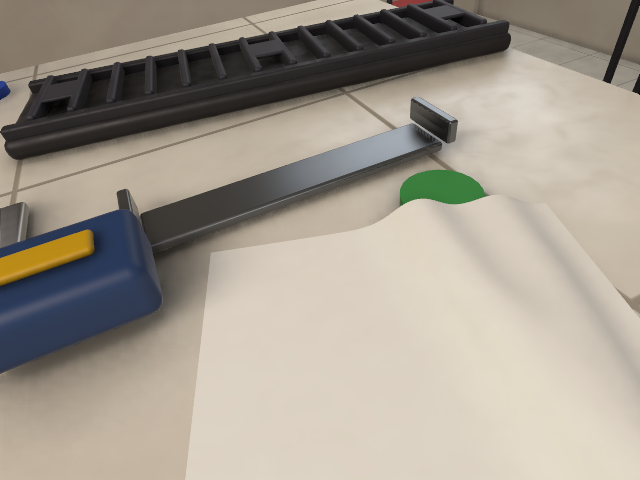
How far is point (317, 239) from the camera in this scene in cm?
25.9

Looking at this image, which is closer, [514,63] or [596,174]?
[596,174]

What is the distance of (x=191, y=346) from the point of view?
21.0 centimetres

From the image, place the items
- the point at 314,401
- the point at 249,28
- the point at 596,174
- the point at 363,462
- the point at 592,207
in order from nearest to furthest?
the point at 363,462, the point at 314,401, the point at 592,207, the point at 596,174, the point at 249,28

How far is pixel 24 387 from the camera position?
0.665ft

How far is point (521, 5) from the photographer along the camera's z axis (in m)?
2.65

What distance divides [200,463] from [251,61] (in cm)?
35.6

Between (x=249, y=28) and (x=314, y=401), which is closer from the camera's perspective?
(x=314, y=401)

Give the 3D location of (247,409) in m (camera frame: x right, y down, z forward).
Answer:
(-0.032, 0.074, 0.183)

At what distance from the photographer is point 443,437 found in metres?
0.17

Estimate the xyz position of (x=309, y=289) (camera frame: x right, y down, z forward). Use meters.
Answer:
(-0.006, 0.027, 0.230)

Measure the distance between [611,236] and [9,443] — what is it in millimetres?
318

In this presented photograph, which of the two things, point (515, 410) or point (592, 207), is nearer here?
point (515, 410)

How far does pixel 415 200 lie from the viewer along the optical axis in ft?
0.82

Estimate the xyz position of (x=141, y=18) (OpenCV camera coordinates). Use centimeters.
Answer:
(-92.2, -114.4, 216.5)

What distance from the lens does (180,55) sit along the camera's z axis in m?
0.44

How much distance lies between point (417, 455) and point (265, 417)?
6.4 centimetres

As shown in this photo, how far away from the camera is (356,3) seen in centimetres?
64.5

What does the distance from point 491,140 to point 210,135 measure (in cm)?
23.6

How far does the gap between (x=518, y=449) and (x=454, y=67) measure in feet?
1.24

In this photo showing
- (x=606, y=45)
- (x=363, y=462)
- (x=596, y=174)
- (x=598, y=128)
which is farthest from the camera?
(x=606, y=45)

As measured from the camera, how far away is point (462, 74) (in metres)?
0.42

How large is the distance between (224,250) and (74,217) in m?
0.13
